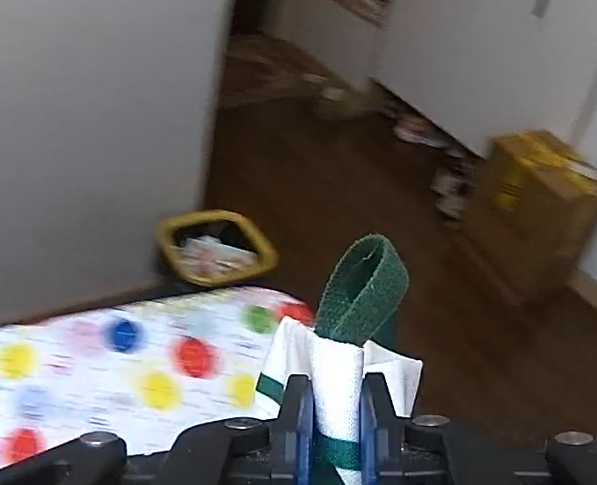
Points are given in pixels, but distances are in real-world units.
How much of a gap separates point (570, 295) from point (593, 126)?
21.74 inches

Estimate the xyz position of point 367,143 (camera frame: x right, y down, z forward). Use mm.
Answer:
(268, -383, 2528)

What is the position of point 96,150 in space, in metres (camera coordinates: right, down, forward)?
(-0.406, -0.182, 1.268)

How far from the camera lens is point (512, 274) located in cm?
188.6

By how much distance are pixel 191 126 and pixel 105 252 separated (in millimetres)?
344

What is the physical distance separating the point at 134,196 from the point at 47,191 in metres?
0.204

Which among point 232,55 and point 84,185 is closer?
point 84,185

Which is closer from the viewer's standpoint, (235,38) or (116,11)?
(116,11)

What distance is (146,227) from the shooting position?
146.7 centimetres

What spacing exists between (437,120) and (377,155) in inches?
10.37

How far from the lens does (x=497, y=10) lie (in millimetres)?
2027

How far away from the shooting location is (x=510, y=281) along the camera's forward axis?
190.2 centimetres

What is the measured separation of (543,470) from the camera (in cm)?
8.7

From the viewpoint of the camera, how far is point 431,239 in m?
2.106

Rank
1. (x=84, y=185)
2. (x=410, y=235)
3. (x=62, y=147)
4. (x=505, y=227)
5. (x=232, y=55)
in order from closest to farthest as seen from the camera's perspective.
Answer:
(x=62, y=147), (x=84, y=185), (x=505, y=227), (x=410, y=235), (x=232, y=55)

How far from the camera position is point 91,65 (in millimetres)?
1149

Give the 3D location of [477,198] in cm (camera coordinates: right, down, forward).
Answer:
(54.5, -13.5, 195.2)

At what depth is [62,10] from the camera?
1.050 metres

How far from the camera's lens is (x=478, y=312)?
1.860m

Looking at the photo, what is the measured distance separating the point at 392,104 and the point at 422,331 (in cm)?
122.9

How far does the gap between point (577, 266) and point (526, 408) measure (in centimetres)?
59.4

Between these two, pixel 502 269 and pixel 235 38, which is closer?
pixel 502 269

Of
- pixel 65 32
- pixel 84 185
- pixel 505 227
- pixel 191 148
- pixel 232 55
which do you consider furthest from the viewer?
pixel 232 55
